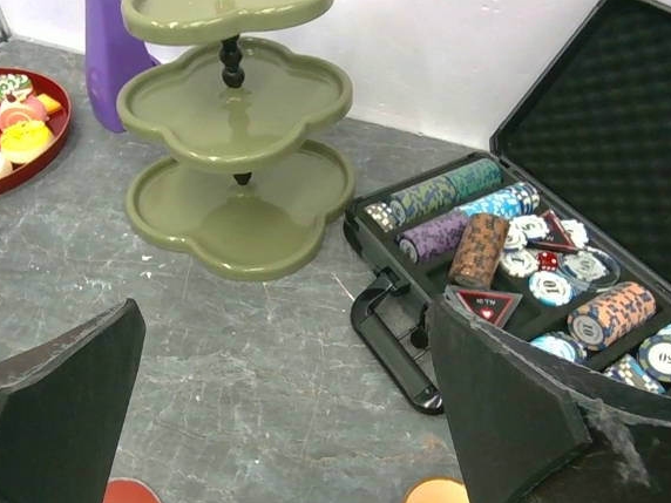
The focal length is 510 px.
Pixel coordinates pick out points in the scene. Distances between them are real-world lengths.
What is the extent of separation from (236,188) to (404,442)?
35.6 centimetres

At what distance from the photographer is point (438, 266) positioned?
51.2 cm

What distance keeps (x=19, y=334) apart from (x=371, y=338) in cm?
34.7

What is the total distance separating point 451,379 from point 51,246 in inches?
21.61

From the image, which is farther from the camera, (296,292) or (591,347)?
(296,292)

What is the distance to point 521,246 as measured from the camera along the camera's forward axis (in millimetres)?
526

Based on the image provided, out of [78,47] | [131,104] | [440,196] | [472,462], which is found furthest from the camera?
[78,47]

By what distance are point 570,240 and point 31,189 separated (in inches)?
24.82

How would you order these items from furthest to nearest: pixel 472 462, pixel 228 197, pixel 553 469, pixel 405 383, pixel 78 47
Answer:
pixel 78 47 > pixel 228 197 > pixel 405 383 > pixel 472 462 > pixel 553 469

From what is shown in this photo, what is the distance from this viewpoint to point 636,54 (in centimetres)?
54.5

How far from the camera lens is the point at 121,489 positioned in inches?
15.42

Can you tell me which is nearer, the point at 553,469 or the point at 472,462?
the point at 553,469

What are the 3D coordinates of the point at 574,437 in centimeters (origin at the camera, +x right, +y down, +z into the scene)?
(3.5, 2.7, 7.7)

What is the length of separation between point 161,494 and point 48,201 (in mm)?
391

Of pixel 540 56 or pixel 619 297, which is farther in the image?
pixel 540 56

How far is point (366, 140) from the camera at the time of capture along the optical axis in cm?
72.2

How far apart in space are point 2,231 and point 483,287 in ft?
1.755

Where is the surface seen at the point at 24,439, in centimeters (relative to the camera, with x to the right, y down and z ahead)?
(-5.1, 3.1, 7.9)

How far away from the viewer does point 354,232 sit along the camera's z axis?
553 mm

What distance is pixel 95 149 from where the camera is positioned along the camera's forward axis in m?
0.666

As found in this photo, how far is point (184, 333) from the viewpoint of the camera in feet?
1.615

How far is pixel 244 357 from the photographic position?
1.581 ft

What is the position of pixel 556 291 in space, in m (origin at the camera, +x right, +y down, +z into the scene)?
(0.207, 0.038, 0.498)
